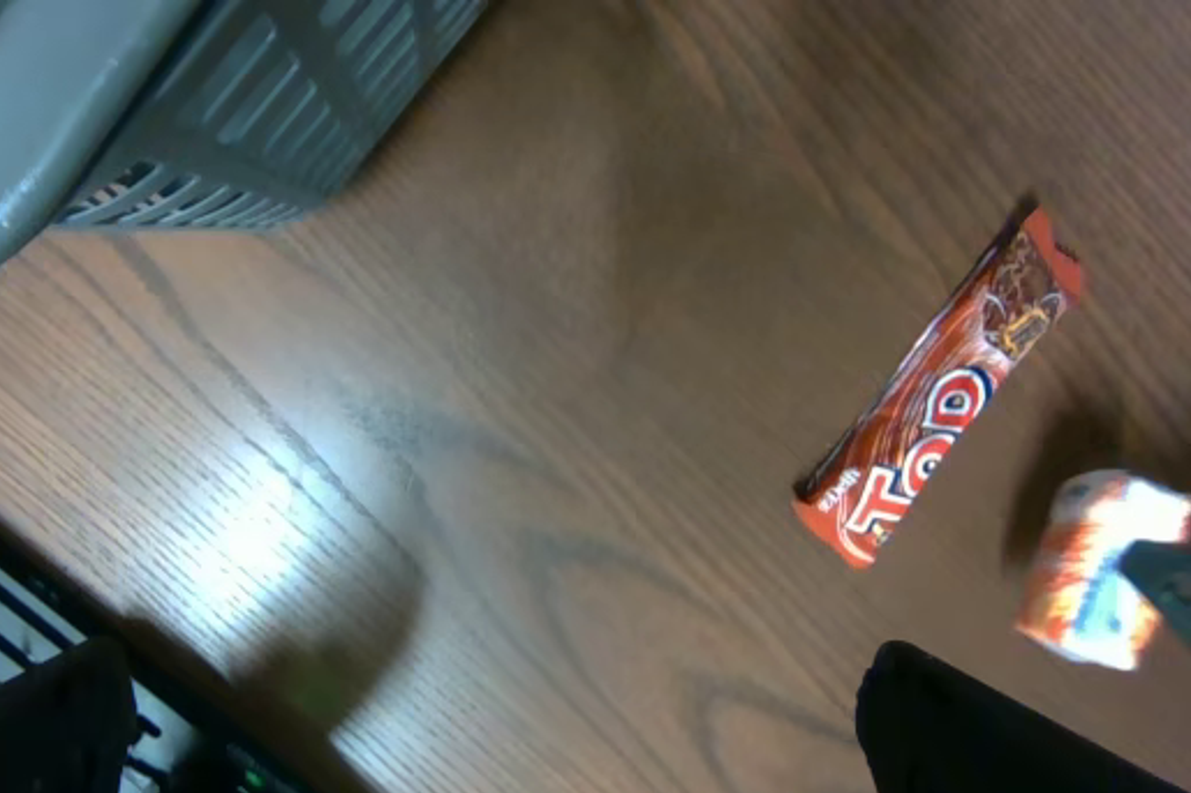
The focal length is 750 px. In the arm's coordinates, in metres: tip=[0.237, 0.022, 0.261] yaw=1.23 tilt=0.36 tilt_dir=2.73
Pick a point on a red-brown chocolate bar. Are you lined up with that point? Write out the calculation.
Red-brown chocolate bar: at (1021, 290)
Spot straight below the gripper: (477, 429)
Gap right in the picture ≈ 0.255 m
Gap up in the picture ≈ 0.070 m
Picture right, in the arm's axes = (cos(yaw), sin(yaw)) = (cos(1.23), sin(1.23)) = (0.334, 0.942)
Picture up, in the arm's axes = (-sin(yaw), cos(yaw)) = (-0.942, 0.334)
Move = gap right × picture right + gap up × picture up = 0.255 × (0.334, 0.942) + 0.070 × (-0.942, 0.334) = (0.019, 0.264) m
Goal = tip + move = (0.237, 0.022) + (0.019, 0.264) = (0.256, 0.286) m
Distance to move = √(0.019² + 0.264²) = 0.265 m
Lined up (within 0.02 m)? 0.265 ≥ 0.02, so no
